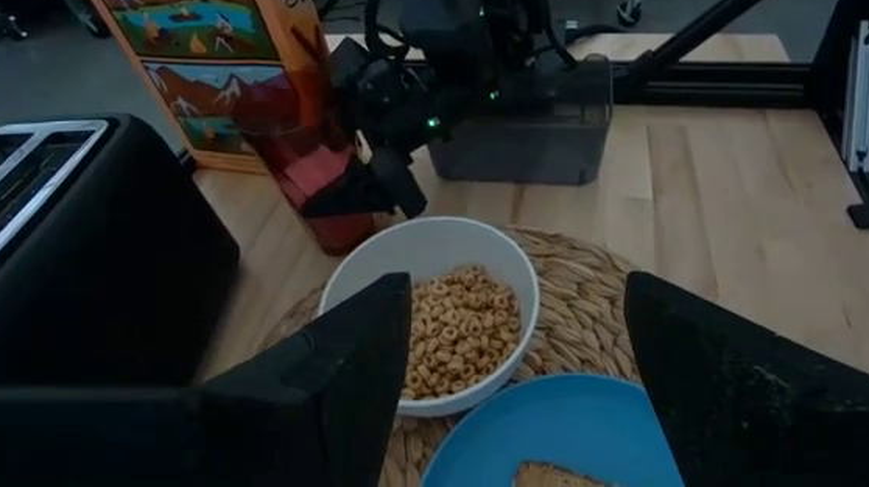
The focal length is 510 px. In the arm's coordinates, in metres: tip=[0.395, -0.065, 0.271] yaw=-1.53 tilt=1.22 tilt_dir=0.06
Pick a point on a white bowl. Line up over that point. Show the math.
White bowl: at (433, 310)
Going straight down, the gripper lands: below the picture
Gap right in the picture ≈ -0.058 m
Gap up in the picture ≈ 0.163 m
Picture right, in the arm's axes = (cos(yaw), sin(yaw)) = (cos(-1.53), sin(-1.53)) = (0.041, -0.999)
Picture up, in the arm's axes = (-sin(yaw), cos(yaw)) = (0.999, 0.041)
Move = gap right × picture right + gap up × picture up = -0.058 × (0.041, -0.999) + 0.163 × (0.999, 0.041) = (0.160, 0.065) m
Goal = tip + move = (0.395, -0.065) + (0.160, 0.065) = (0.555, 0.000) m
Distance to move = √(0.160² + 0.065²) = 0.173 m
Lined up to begin with (within 0.02 m)? 0.173 ≥ 0.02, so no
